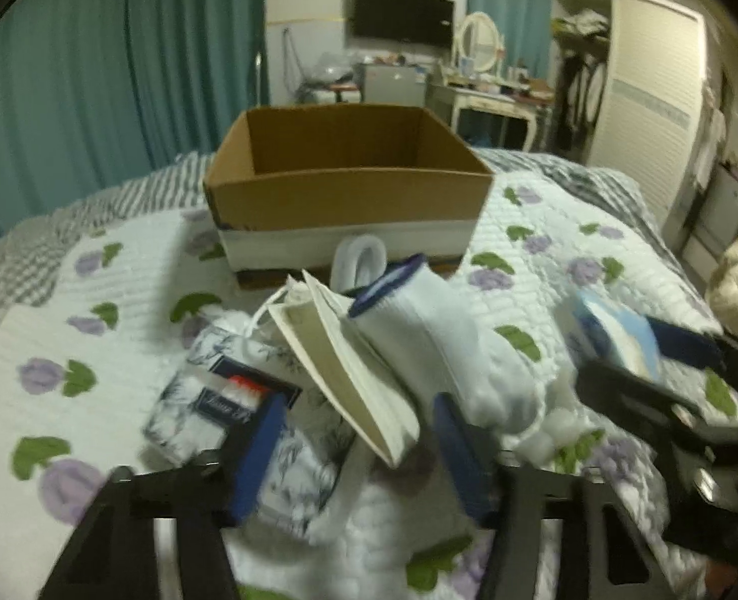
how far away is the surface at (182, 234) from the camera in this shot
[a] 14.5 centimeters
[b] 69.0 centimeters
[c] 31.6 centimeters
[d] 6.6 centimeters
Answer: [c] 31.6 centimeters
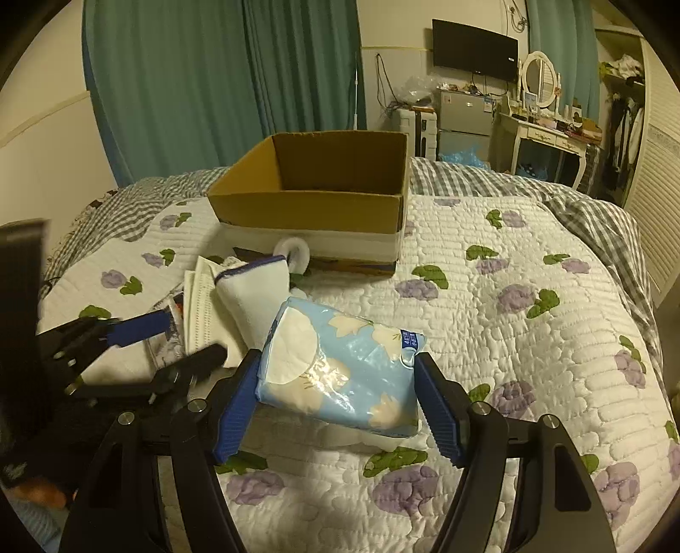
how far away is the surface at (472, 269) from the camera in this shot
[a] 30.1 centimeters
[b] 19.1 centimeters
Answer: [a] 30.1 centimeters
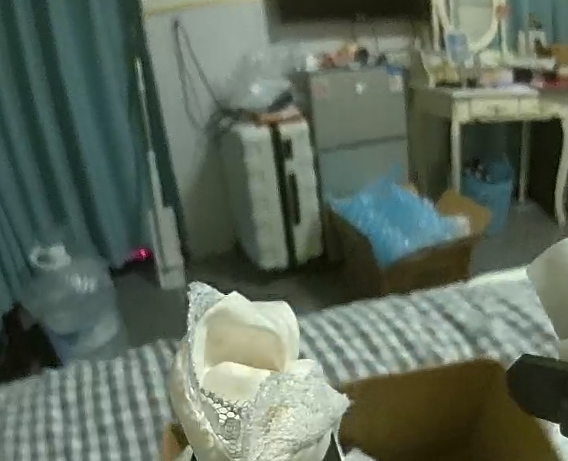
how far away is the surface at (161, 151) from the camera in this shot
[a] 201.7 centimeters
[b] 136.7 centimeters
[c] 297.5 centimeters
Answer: [a] 201.7 centimeters
